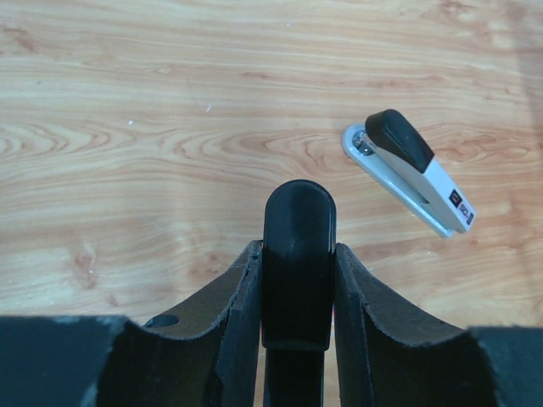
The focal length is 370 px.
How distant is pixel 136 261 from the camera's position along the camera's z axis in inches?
11.20

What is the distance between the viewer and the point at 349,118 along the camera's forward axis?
365 millimetres

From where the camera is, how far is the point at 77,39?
0.307 metres

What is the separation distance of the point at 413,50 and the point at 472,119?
0.106 m

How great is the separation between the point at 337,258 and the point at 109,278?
0.689ft

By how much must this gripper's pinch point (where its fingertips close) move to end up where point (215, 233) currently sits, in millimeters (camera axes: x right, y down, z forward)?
(-56, 6, 156)

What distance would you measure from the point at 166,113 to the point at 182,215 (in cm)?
8.8

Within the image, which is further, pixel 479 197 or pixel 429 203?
pixel 479 197

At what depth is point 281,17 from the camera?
0.367 meters

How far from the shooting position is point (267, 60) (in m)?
0.352

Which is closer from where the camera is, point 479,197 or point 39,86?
point 39,86

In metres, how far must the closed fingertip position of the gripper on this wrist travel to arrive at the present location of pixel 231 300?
0.064

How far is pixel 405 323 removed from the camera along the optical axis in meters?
0.072

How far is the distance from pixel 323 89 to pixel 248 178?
0.124 metres

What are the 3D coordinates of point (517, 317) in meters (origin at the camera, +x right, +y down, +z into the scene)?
(0.268, 0.124, 0.373)

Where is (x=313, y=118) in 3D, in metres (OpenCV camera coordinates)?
(0.041, -0.082, 0.353)

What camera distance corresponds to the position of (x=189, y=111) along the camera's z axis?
1.052 feet

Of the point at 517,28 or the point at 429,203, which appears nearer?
the point at 429,203

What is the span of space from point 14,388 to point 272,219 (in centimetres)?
10.0

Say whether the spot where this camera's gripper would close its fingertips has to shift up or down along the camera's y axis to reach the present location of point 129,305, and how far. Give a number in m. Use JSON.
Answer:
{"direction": "down", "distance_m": 0.056}

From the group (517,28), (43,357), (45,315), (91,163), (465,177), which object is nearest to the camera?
(43,357)

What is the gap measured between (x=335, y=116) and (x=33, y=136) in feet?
0.830

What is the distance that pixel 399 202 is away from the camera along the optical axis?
14.20 inches

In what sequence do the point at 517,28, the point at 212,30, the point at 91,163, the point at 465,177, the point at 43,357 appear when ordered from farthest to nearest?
the point at 517,28 > the point at 465,177 > the point at 212,30 > the point at 91,163 > the point at 43,357

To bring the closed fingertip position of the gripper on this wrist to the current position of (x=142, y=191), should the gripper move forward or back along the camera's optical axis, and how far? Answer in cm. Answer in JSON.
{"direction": "forward", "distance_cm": 14.8}

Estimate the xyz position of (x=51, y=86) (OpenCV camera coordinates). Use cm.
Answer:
(-16.8, -9.0, 29.4)

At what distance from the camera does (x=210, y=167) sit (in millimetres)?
315
